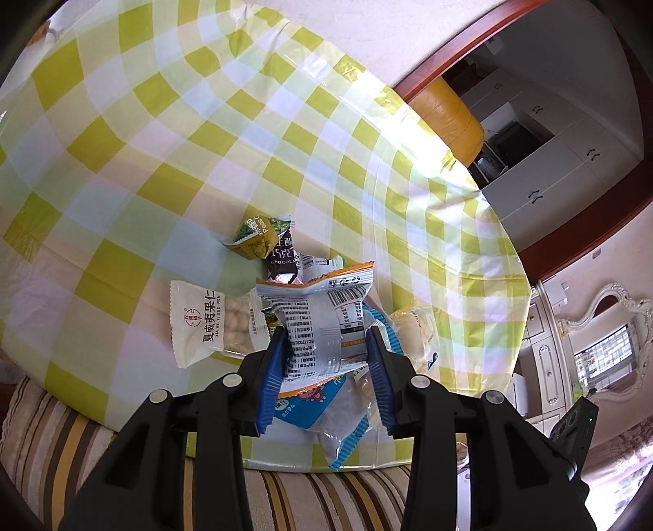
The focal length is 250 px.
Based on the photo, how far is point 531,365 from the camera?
48.93 inches

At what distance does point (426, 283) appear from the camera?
437 mm

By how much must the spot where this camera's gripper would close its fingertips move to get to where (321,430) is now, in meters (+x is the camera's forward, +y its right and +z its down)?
(0.028, -0.004, 0.082)

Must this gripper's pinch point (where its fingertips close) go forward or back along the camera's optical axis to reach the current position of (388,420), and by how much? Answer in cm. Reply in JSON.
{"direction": "back", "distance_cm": 6.3}

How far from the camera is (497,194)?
190.4 centimetres

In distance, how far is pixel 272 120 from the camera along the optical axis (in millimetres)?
360

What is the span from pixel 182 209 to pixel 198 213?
0.056ft

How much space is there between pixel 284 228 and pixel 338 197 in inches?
7.20

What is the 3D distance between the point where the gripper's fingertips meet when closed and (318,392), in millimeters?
68

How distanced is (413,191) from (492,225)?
25.8 centimetres

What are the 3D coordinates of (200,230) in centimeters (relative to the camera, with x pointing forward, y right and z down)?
(21.4, -12.0, -3.8)

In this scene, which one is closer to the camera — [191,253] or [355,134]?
[191,253]

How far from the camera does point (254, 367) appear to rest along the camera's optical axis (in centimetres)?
8.6

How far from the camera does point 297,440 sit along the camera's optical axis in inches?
7.06

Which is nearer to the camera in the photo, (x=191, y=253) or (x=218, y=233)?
(x=191, y=253)

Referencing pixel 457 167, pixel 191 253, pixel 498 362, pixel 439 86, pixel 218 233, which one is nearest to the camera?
pixel 191 253

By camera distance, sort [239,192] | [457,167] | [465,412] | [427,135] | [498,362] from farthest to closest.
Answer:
[457,167]
[427,135]
[498,362]
[239,192]
[465,412]

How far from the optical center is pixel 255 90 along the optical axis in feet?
1.108

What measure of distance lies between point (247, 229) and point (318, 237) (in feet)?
0.385

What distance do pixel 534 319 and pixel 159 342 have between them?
1.722m

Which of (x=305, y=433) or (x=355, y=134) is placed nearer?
(x=305, y=433)

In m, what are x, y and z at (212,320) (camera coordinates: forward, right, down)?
(0.171, -0.086, 0.036)

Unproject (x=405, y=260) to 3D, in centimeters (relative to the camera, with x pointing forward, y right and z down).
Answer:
(42.6, 13.7, -1.9)

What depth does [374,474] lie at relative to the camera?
202 mm

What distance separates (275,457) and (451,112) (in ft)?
5.183

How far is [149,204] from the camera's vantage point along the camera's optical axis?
188mm

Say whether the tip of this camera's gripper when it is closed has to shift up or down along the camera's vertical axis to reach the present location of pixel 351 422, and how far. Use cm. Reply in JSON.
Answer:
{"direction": "down", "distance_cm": 8.5}
